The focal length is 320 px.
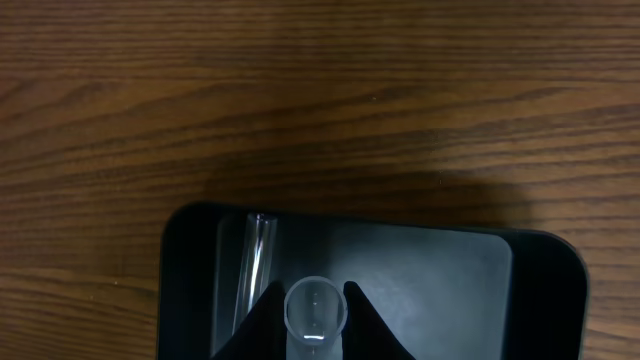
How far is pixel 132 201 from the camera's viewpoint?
20.1 centimetres

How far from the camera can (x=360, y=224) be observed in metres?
0.181

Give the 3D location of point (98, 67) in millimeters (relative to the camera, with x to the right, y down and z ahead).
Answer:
(-135, -72, 201)

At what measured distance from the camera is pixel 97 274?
0.205 metres

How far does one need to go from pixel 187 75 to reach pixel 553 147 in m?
0.210

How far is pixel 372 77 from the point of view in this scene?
0.593ft

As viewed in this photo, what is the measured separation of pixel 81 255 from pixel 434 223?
0.220 m

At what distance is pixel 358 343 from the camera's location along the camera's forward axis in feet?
0.227

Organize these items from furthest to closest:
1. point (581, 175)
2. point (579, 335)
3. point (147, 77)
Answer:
point (147, 77), point (581, 175), point (579, 335)

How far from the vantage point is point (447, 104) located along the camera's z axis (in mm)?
176

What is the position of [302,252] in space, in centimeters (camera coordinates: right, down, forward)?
(-0.7, 4.1, 18.6)

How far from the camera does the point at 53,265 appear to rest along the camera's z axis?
0.689 feet

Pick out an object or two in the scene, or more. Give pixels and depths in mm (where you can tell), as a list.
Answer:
- black plastic tray [531,290]: 158 mm
- clear test tube [317,325]

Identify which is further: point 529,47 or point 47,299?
point 47,299

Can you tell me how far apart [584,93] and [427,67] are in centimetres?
8.2

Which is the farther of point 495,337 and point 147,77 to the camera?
point 147,77

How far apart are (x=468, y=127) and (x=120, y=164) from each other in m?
0.208

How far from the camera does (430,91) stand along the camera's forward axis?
0.582 ft
